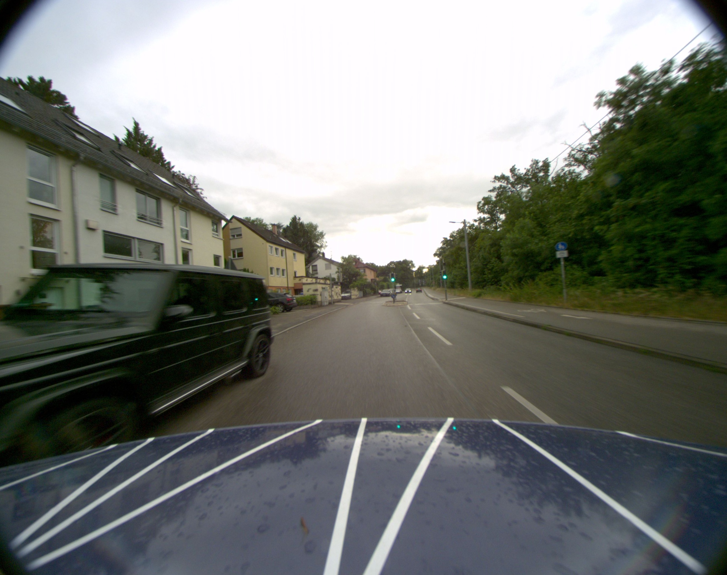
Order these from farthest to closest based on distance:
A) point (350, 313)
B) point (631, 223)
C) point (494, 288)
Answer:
point (494, 288) > point (350, 313) > point (631, 223)

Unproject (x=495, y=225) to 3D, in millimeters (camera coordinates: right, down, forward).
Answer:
(23880, -11880, 46781)

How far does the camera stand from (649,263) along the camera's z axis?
31.7 ft

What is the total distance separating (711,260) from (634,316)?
2.65 metres

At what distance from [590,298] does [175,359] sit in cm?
1499

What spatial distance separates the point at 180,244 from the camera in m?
16.9

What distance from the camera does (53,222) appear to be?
34.7ft

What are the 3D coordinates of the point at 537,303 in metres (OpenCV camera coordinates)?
(9.72, 0.72, 14.39)

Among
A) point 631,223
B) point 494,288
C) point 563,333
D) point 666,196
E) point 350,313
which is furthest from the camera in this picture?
point 494,288

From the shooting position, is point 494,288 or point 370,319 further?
point 494,288

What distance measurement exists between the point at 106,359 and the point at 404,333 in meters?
7.96

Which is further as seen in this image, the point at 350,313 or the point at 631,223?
the point at 350,313

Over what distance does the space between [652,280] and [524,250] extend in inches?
342

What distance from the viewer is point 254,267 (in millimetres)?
31284

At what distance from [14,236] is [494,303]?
23.4 meters

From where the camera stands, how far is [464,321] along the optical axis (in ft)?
38.6

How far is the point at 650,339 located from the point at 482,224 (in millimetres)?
59993

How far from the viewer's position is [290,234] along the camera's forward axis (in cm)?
7316

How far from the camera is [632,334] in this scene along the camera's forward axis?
6587mm

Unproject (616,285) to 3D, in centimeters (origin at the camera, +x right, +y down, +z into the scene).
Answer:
(1007, -20, 1021)

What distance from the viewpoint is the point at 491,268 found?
29.4 m

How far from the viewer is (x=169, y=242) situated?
16.1 metres

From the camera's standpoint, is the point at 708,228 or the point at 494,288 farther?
the point at 494,288
